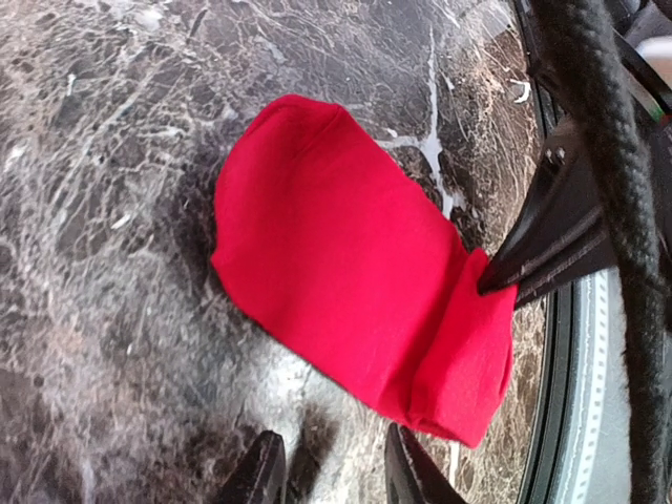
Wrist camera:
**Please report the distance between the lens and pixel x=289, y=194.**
11cm

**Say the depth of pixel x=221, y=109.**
11cm

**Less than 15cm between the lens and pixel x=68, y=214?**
yep

